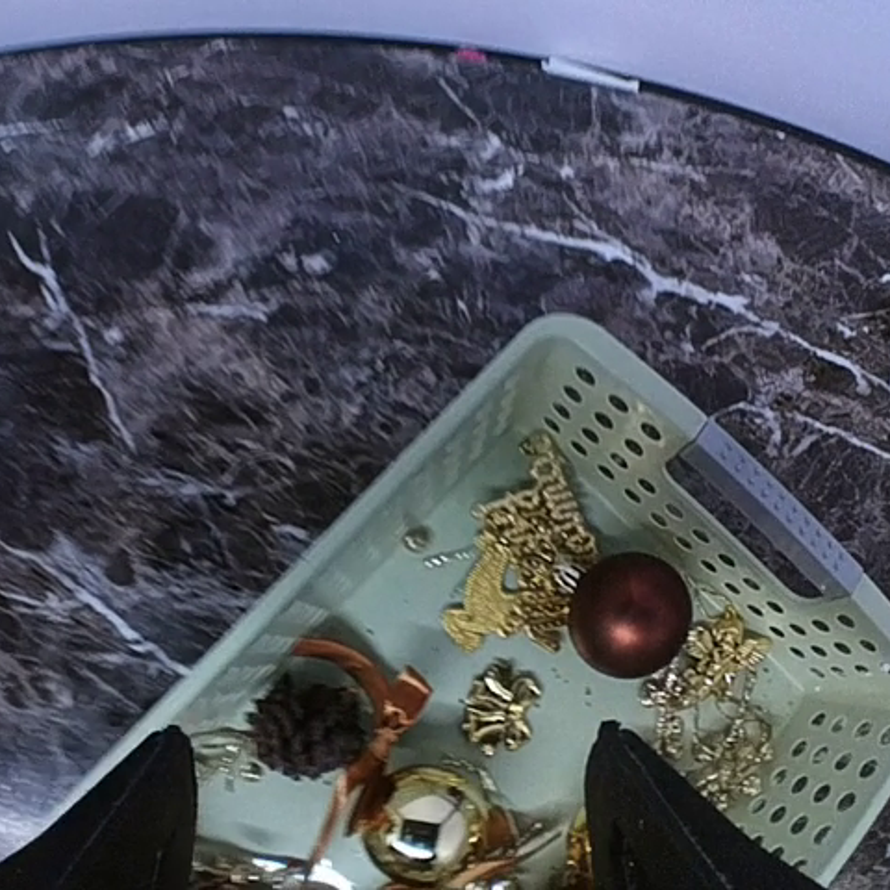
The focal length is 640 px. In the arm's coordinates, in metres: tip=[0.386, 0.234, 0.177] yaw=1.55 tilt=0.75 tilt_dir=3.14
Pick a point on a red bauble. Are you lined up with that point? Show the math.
Red bauble: pixel (627, 614)
Where the gripper would land if lowered vertically: (398, 696)
Offset right in the image ≈ 0.082 m
Offset up in the image ≈ 0.028 m
Image right, in the arm's axes = (cos(yaw), sin(yaw)) = (cos(1.55), sin(1.55)) = (0.021, 1.000)
Image up, in the arm's axes = (-sin(yaw), cos(yaw)) = (-1.000, 0.021)
Move = offset right × image right + offset up × image up = 0.082 × (0.021, 1.000) + 0.028 × (-1.000, 0.021) = (-0.026, 0.083) m
Goal = tip + move = (0.386, 0.234) + (-0.026, 0.083) = (0.360, 0.317) m
Length of the move = √((-0.026)² + 0.083²) = 0.087 m
Lined up (within 0.02 m)? 0.087 ≥ 0.02, so no
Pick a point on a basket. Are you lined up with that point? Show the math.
Basket: pixel (777, 523)
Where the gripper would land if lowered vertically: (398, 696)
Offset right in the image ≈ 0.125 m
Offset up in the image ≈ 0.052 m
Image right, in the arm's axes = (cos(yaw), sin(yaw)) = (cos(1.55), sin(1.55)) = (0.021, 1.000)
Image up, in the arm's axes = (-sin(yaw), cos(yaw)) = (-1.000, 0.021)
Move = offset right × image right + offset up × image up = 0.125 × (0.021, 1.000) + 0.052 × (-1.000, 0.021) = (-0.049, 0.126) m
Goal = tip + move = (0.386, 0.234) + (-0.049, 0.126) = (0.337, 0.360) m
Length of the move = √((-0.049)² + 0.126²) = 0.135 m
Lined up (within 0.02 m)? 0.135 ≥ 0.02, so no
